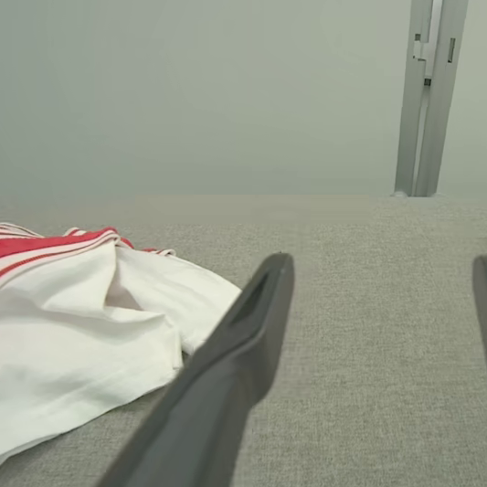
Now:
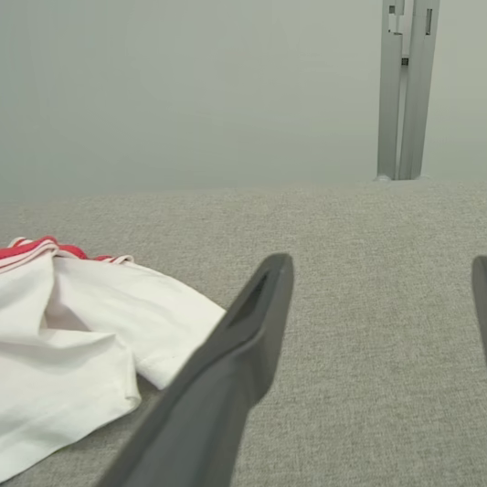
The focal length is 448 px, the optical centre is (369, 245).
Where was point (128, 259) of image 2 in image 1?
[171, 252]
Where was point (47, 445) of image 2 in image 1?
[103, 405]
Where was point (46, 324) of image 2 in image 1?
[106, 302]
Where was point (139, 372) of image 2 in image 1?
[183, 348]
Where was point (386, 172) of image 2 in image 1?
[403, 188]
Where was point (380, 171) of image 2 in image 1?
[397, 187]
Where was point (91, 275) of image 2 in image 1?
[143, 263]
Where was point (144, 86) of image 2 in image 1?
[182, 95]
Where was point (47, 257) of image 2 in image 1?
[111, 245]
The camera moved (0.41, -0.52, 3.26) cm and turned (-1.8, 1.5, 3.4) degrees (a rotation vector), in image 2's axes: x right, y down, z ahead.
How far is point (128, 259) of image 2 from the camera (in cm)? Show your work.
Same point in image 1: (171, 252)
Lens distortion: small
Without the rotation = (171, 252) rotated by (1.8, -1.5, -3.4) degrees = (157, 250)
Disparity in x = 157 - 128 = 29 px
Pixels from centre = 157 - 369 = -212 px
Depth = (focal length · move right - pixels from centre · move ahead) / disparity = (448 · 0.41 - (-212) · 3.26) / 29 = (183.68 - (-691.12)) / 29 = 874.8 / 29 = 30.2 cm
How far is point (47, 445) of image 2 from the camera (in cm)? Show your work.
Same point in image 1: (103, 405)
Lens distortion: too large to triangulate
Depth ≈ 18.8 cm
